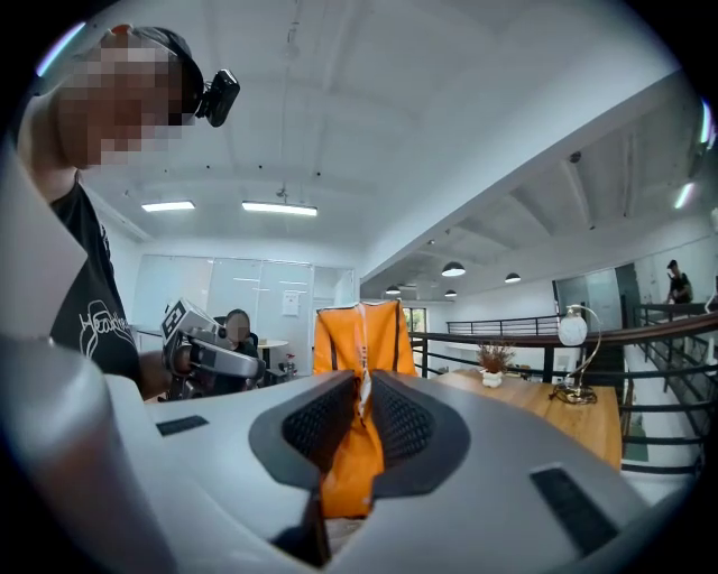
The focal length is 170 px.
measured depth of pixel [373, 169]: 9.8 feet.
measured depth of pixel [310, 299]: 12.7 feet.
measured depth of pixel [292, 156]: 8.4 feet.
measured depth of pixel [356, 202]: 12.4 feet.
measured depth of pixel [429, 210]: 6.7 feet.
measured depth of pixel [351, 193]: 11.5 feet.
